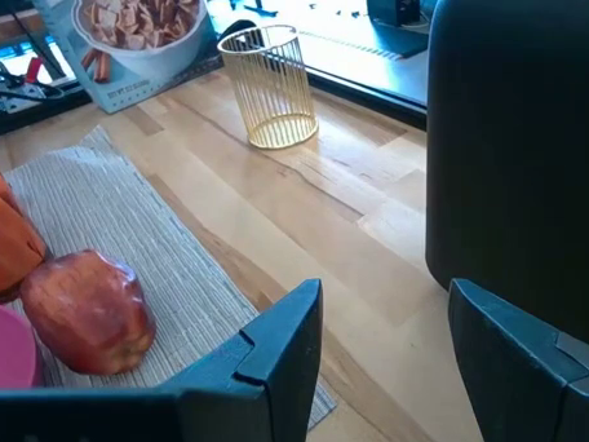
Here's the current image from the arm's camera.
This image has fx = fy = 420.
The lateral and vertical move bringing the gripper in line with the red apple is 15 centimeters left and 7 centimeters down.
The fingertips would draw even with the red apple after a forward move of 10 centimeters.
